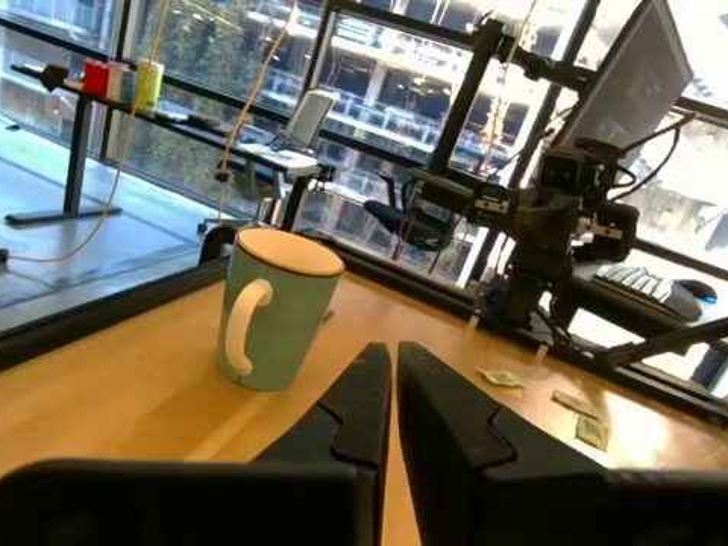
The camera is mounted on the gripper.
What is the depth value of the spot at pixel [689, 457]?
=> about 1.9 feet
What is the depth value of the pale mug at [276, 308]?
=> about 1.3 feet
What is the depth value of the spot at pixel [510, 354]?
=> about 2.3 feet
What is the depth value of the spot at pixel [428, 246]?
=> about 9.3 feet
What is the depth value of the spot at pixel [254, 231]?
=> about 1.4 feet
